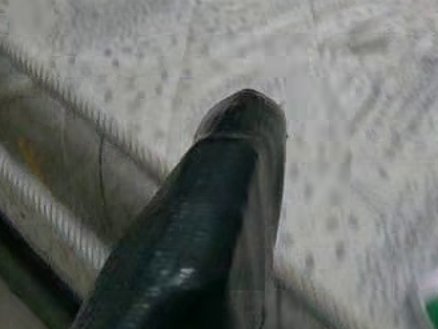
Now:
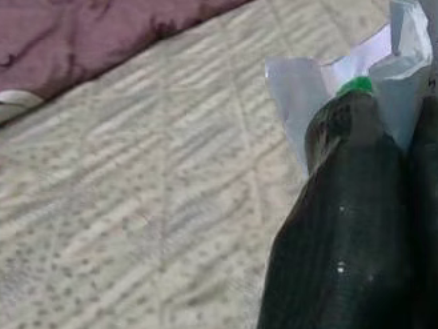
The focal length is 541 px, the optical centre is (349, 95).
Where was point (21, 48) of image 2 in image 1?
out of view
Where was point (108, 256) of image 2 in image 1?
[254, 2]
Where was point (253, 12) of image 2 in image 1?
out of view
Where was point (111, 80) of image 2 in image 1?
out of view
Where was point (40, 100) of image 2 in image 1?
out of view
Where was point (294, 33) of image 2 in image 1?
out of view
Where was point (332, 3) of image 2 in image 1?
out of view
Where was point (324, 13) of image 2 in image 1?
out of view
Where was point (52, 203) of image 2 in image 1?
out of view
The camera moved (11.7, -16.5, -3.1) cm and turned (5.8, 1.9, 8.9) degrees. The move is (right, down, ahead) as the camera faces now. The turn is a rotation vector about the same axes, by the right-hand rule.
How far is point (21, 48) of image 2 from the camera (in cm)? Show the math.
In image 1: out of view, so can't triangulate
Depth by eye ≈ 78.7 cm
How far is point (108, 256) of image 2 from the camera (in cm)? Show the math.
In image 1: (254, 2)
Lens distortion: small
Without the rotation = (254, 2) rotated by (-5.8, -1.9, -8.9) degrees = (228, 74)
Shift in y = 74 - 256 = -182 px
Pixels from centre = 74 - 95 = -21 px
Depth = (focal length × move down - pixels from centre × move ahead) / shift = (541 × (-16.5) - (-21) × (-3.1)) / (-182) = (-8926.5 - 65.1) / (-182) = -8991.6 / (-182) = 49.4 cm
